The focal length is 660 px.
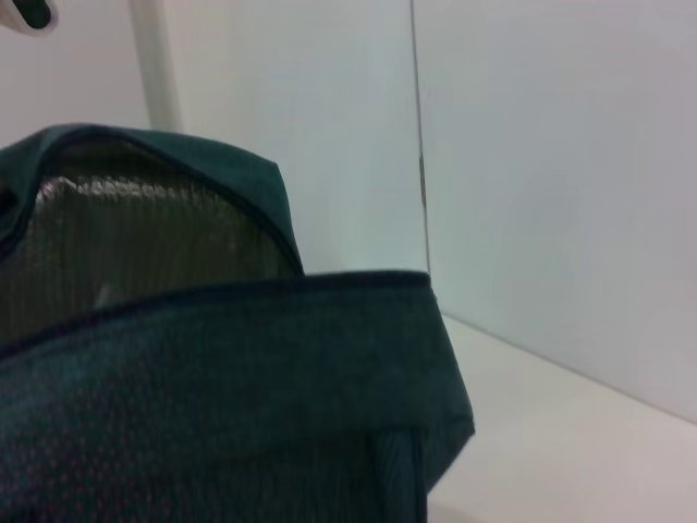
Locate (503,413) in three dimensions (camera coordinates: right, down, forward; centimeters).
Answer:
(9.4, 9.5, 41.9)

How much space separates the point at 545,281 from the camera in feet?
1.42

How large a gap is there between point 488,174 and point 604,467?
19.5 cm

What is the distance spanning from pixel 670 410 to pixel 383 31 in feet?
1.04

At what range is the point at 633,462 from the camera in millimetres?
360

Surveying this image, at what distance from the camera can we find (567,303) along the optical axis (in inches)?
16.61

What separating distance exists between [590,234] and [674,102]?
0.09 meters

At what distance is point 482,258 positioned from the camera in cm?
47.2

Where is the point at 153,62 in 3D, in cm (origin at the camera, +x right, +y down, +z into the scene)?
(-27.4, -27.2, 89.9)

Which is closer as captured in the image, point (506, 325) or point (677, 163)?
point (677, 163)

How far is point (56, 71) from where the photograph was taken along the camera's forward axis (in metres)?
0.96

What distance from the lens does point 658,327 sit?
0.38 meters

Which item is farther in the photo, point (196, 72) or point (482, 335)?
point (196, 72)

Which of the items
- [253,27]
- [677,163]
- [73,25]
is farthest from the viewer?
[73,25]

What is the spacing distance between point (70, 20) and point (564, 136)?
820 millimetres

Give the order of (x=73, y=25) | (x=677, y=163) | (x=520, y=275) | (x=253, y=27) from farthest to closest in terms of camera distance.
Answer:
(x=73, y=25)
(x=253, y=27)
(x=520, y=275)
(x=677, y=163)

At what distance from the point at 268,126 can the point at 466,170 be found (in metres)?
0.28

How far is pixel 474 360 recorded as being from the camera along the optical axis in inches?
18.76

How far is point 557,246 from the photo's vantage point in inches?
16.35

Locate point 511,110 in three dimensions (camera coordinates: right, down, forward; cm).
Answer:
(9.7, -9.5, 41.2)

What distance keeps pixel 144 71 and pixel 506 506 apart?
0.81m

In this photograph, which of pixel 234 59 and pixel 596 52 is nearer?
pixel 596 52

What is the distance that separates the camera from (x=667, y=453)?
0.36m
